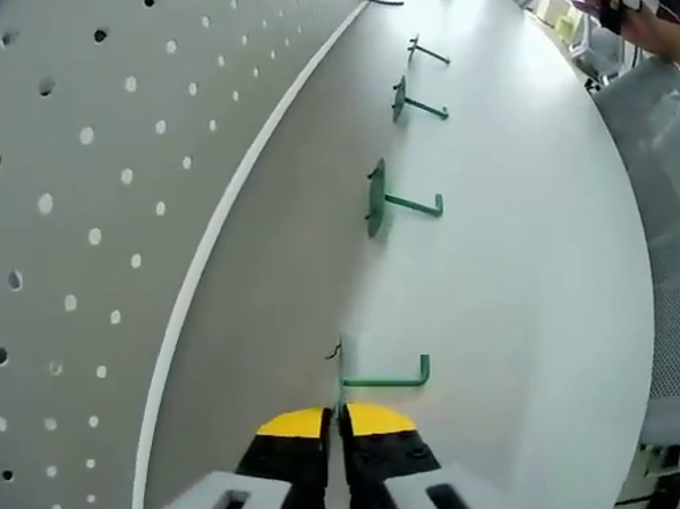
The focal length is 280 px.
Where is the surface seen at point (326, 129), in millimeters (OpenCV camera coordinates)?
(-9, -87, 181)

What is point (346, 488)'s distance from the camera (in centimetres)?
9.9

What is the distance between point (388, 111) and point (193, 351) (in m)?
0.204

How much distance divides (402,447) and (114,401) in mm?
126

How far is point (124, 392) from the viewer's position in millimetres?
92

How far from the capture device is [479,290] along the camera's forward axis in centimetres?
13.5

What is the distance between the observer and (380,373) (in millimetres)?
122

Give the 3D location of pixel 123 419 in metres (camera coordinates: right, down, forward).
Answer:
(-0.108, 0.080, 0.089)

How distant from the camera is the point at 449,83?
205mm

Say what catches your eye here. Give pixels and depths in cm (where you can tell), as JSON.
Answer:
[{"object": "white worktop", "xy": [526, 298], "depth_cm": 13.1}, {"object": "pegboard", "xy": [64, 219]}, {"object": "small dark hook", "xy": [383, 0]}]

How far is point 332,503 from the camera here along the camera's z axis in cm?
9.6

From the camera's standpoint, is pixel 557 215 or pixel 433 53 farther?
pixel 433 53

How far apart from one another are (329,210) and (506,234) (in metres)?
0.107

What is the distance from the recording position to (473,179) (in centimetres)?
16.2

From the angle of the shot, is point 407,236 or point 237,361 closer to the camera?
point 237,361

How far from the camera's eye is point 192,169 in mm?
120

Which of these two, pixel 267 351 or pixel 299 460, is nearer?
pixel 299 460

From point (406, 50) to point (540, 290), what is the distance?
258mm
